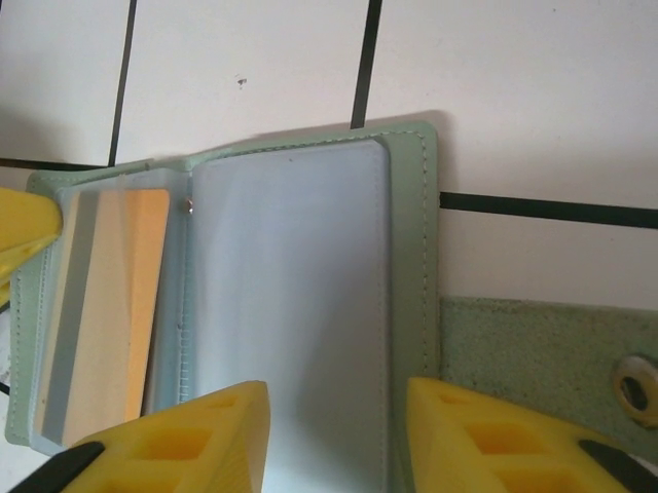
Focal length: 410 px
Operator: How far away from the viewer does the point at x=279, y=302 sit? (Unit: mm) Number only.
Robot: 106
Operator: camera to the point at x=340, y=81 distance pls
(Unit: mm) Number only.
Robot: 111
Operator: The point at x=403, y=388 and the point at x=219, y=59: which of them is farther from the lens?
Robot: point at x=219, y=59
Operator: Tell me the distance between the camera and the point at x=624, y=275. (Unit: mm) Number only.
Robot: 81
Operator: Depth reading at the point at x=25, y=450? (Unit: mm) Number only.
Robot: 170
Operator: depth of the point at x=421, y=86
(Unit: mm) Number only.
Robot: 101
